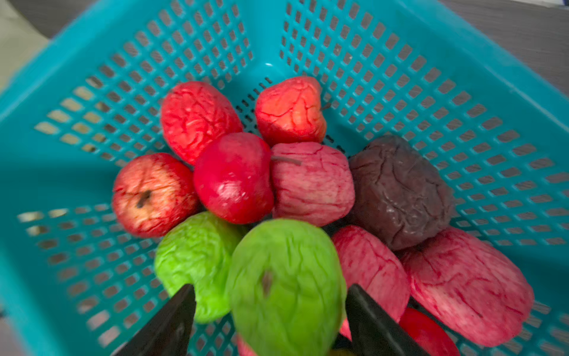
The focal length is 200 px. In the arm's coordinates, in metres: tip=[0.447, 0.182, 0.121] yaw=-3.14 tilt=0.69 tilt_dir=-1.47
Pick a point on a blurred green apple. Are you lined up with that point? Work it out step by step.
Blurred green apple: at (286, 286)
Going straight down, the gripper lands at: (277, 292)
Offset right in the image ≈ 0.004 m
Offset up in the image ≈ 0.006 m
Image right, in the arm's axes = (cos(yaw), sin(yaw)) = (cos(-3.14), sin(-3.14)) = (-1.000, -0.002)
Image up, in the arm's axes = (-sin(yaw), cos(yaw)) = (0.002, -1.000)
Move = offset right × image right + offset up × image up = 0.004 × (-1.000, -0.002) + 0.006 × (0.002, -1.000) = (-0.004, -0.006) m
Target = tip + move = (0.447, 0.182) + (-0.004, -0.006) = (0.443, 0.176) m
Distance to move = √((-0.004)² + (-0.006)²) = 0.007 m
Lined up (within 0.02 m)? 0.007 < 0.02, so yes
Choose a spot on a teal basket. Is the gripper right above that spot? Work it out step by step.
Teal basket: at (461, 93)
Going straight down, the gripper lands at: (277, 292)
Offset right in the image ≈ 0.105 m
Offset up in the image ≈ 0.100 m
Image right, in the arm's axes = (cos(yaw), sin(yaw)) = (cos(-3.14), sin(-3.14)) = (-1.000, -0.002)
Image up, in the arm's axes = (-sin(yaw), cos(yaw)) = (0.002, -1.000)
Move = offset right × image right + offset up × image up = 0.105 × (-1.000, -0.002) + 0.100 × (0.002, -1.000) = (-0.105, -0.100) m
Target = tip + move = (0.447, 0.182) + (-0.105, -0.100) = (0.342, 0.082) m
Distance to move = √((-0.105)² + (-0.100)²) = 0.145 m
Lined up (within 0.02 m)? 0.145 ≥ 0.02, so no
